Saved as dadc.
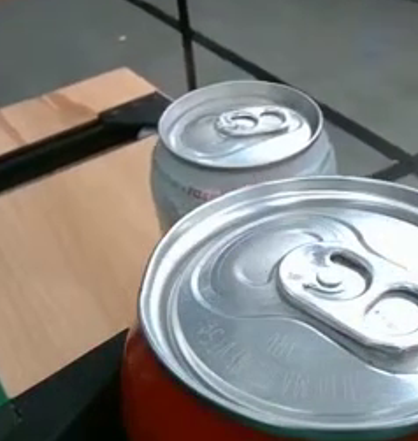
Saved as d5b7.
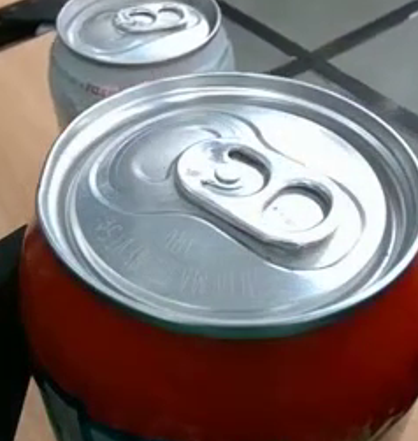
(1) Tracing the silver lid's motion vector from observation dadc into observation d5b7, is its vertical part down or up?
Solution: Up
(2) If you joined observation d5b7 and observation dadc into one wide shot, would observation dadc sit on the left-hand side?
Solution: Yes
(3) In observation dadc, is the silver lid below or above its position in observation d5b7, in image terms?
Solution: Below
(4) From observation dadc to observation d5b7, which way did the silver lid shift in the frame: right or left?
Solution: Left
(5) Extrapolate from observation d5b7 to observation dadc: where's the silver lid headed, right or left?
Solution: Right
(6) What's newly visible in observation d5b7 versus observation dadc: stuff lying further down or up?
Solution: Down
